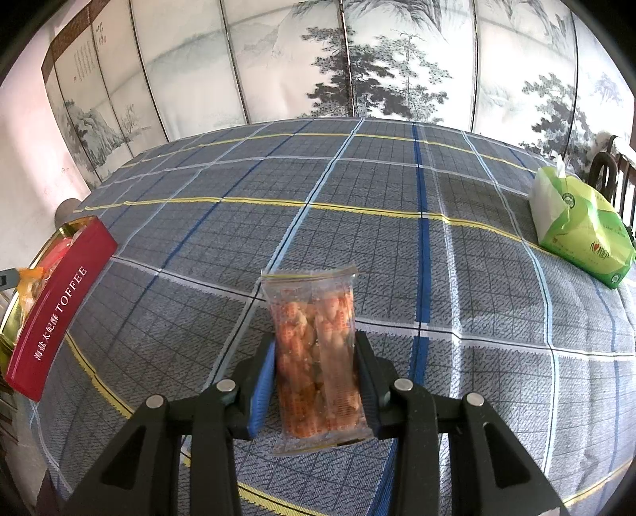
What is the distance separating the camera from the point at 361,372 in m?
0.093

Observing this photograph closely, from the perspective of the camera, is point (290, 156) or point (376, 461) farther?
point (290, 156)

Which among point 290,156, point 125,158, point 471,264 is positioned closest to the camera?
point 471,264

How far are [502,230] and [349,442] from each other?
20.9 cm

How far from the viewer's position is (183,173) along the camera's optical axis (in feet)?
1.119

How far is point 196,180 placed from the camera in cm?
30.6

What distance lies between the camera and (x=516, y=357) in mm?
100

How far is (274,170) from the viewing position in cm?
28.2

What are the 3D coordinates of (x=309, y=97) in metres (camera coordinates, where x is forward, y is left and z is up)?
(0.782, 0.016, 0.699)

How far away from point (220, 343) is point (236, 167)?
10.42 inches

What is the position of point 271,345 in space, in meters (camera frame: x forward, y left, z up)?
(0.103, 0.018, -0.031)

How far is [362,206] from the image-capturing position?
20.7 centimetres

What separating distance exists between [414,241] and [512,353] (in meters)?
0.107

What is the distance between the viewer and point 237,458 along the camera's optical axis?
0.091 meters

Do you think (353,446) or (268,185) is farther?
(268,185)

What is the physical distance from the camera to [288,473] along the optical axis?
3.36 inches

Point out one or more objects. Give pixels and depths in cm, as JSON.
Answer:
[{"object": "checked tablecloth", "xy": [397, 222], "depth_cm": 18.8}]

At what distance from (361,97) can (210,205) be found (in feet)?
2.651
